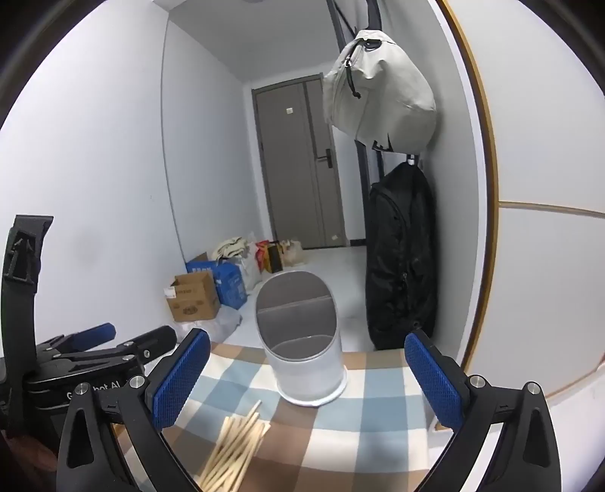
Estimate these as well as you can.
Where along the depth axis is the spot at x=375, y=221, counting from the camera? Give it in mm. 491 mm
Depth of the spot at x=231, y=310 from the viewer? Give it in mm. 1301 mm
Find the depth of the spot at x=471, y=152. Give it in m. 0.236 m
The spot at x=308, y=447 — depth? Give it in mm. 226 mm
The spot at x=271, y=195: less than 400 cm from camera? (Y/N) Y
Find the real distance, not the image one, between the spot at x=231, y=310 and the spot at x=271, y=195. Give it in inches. 64.8 in
